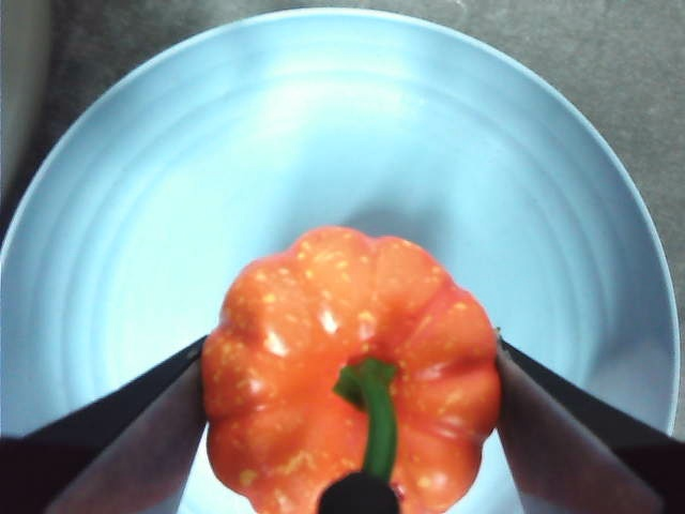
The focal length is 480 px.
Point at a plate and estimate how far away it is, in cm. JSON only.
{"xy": [276, 125], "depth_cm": 16.5}
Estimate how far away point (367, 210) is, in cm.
16.8
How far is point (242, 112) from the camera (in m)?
0.162
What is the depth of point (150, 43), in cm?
17.3
